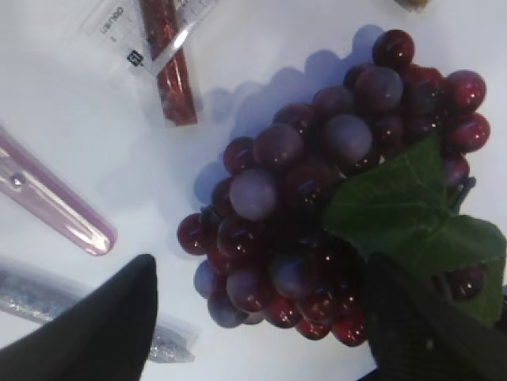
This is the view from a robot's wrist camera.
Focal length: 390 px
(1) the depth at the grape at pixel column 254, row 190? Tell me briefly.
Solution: Close to 131 millimeters.
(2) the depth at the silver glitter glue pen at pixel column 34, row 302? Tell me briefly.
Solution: Close to 180 millimeters.
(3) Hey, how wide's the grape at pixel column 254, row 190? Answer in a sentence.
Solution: I'd say 17 millimeters.
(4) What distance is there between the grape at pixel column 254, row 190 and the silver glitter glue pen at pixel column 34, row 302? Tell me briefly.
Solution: Best guess: 123 millimeters.
